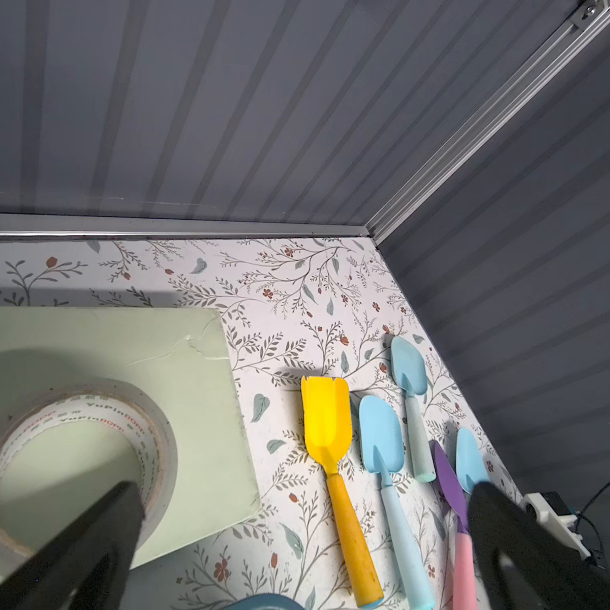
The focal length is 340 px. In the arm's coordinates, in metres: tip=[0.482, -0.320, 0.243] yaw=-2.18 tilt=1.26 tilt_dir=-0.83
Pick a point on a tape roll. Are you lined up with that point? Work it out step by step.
Tape roll: pixel (112, 403)
Where the gripper would land if it went straight down: (117, 571)
Offset right in the image ~ -0.044 m
Offset up in the image ~ 0.072 m
Image right, in the arm's axes = (cos(yaw), sin(yaw)) = (cos(-2.18), sin(-2.18)) = (-0.572, -0.820)
Image up, in the arm's axes = (-sin(yaw), cos(yaw)) = (0.820, -0.572)
Move = offset right * image right + offset up * image up = -0.044 * (-0.572, -0.820) + 0.072 * (0.820, -0.572) = (0.084, -0.005) m
New position = tip + move = (0.482, -0.320) + (0.084, -0.005) = (0.566, -0.325) m
Distance to move = sqrt(0.084**2 + (-0.005)**2) = 0.084 m
Lined up (within 0.02 m)? 0.084 >= 0.02, so no
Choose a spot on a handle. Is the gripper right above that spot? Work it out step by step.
Handle: pixel (362, 575)
Where the gripper would land if it went straight down: (117, 571)
Offset right in the image ~ 0.198 m
Offset up in the image ~ 0.005 m
Image right, in the arm's axes = (cos(yaw), sin(yaw)) = (cos(-2.18), sin(-2.18)) = (-0.572, -0.820)
Image up, in the arm's axes = (-sin(yaw), cos(yaw)) = (0.820, -0.572)
Move = offset right * image right + offset up * image up = 0.198 * (-0.572, -0.820) + 0.005 * (0.820, -0.572) = (-0.109, -0.165) m
New position = tip + move = (0.482, -0.320) + (-0.109, -0.165) = (0.373, -0.485) m
Distance to move = sqrt((-0.109)**2 + (-0.165)**2) = 0.198 m
Lined up (within 0.02 m)? 0.198 >= 0.02, so no
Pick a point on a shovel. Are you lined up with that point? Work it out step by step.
Shovel: pixel (383, 452)
Where the gripper would land if it went straight down: (117, 571)
Offset right in the image ~ 0.256 m
Offset up in the image ~ 0.119 m
Image right, in the arm's axes = (cos(yaw), sin(yaw)) = (cos(-2.18), sin(-2.18)) = (-0.572, -0.820)
Image up, in the arm's axes = (-sin(yaw), cos(yaw)) = (0.820, -0.572)
Move = offset right * image right + offset up * image up = 0.256 * (-0.572, -0.820) + 0.119 * (0.820, -0.572) = (-0.049, -0.278) m
New position = tip + move = (0.482, -0.320) + (-0.049, -0.278) = (0.433, -0.598) m
Distance to move = sqrt((-0.049)**2 + (-0.278)**2) = 0.282 m
Lined up (within 0.02 m)? 0.282 >= 0.02, so no
